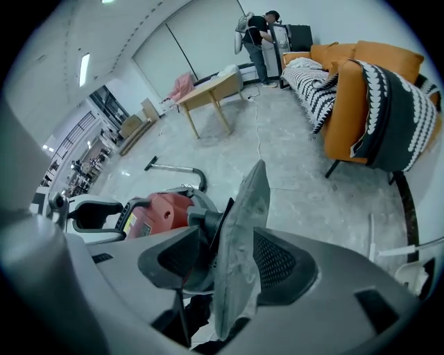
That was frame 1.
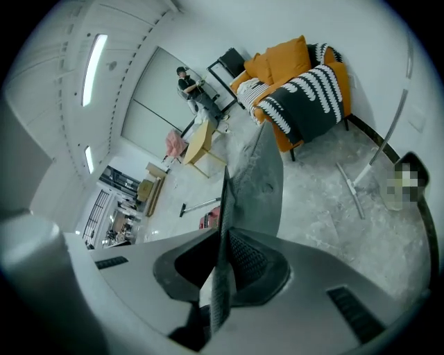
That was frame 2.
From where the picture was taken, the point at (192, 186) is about 193.8 centimeters away.
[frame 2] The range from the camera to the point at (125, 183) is 455.3 centimeters.
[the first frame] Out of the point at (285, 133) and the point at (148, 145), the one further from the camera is the point at (148, 145).
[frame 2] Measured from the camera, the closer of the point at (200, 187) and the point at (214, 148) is the point at (200, 187).
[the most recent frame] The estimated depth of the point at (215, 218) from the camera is 52.9 centimeters.
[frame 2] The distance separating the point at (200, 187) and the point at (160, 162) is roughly 358.3 centimeters.
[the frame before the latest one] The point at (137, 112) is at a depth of 346.8 centimeters.
